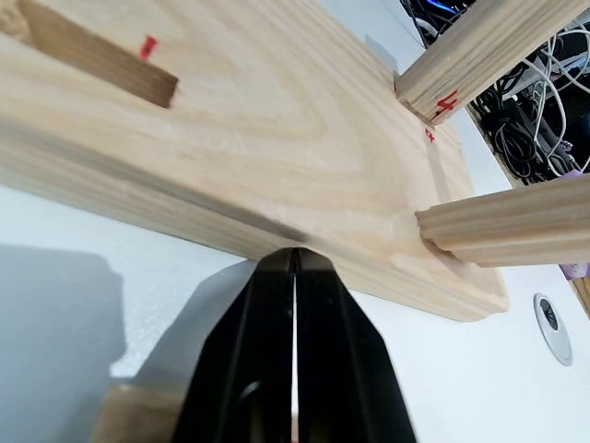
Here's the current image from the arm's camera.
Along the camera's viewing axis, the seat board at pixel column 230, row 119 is 3.5 inches out.
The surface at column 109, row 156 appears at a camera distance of 2.6 inches.
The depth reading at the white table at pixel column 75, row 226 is 2.9 inches.
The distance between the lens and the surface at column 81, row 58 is 3.0 inches.
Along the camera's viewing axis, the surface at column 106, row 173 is 2.7 inches out.
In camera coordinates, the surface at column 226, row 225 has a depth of 3.4 inches.
